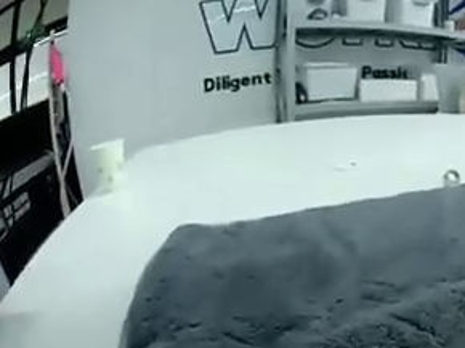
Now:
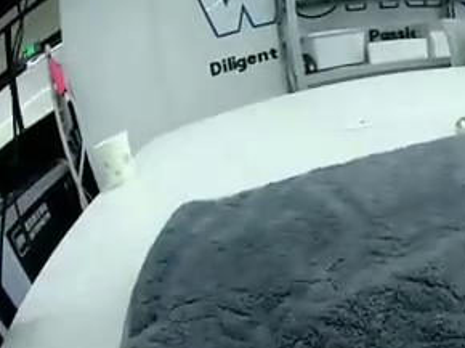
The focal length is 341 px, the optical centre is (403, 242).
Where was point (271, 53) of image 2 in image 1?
[265, 78]
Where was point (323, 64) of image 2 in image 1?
[313, 96]
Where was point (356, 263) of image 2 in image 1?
[352, 305]
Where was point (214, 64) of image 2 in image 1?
[208, 81]
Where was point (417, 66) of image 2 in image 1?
[405, 108]
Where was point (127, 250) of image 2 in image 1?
[121, 262]
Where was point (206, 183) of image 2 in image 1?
[198, 205]
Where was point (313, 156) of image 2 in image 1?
[306, 193]
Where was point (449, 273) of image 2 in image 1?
[436, 319]
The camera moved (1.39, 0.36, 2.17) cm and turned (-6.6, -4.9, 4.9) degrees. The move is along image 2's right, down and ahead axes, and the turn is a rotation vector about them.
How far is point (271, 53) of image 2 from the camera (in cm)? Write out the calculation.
In image 1: (265, 78)
Lens distortion: too large to triangulate
Depth: about 217.5 cm
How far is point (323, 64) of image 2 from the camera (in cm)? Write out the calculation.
In image 1: (313, 96)
Lens distortion: too large to triangulate
Depth: about 209.3 cm
